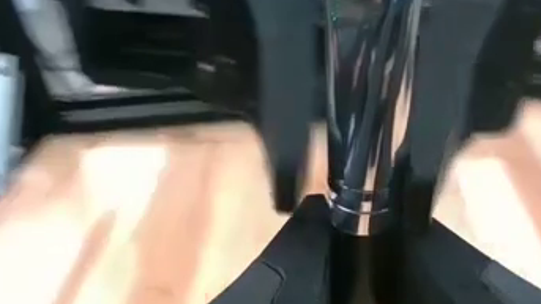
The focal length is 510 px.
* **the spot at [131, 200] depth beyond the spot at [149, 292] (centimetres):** 10
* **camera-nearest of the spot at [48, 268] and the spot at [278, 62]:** spot at [278, 62]
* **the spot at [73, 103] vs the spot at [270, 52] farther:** spot at [73, 103]
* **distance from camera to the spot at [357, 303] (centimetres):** 9
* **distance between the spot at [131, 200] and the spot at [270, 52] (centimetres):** 42
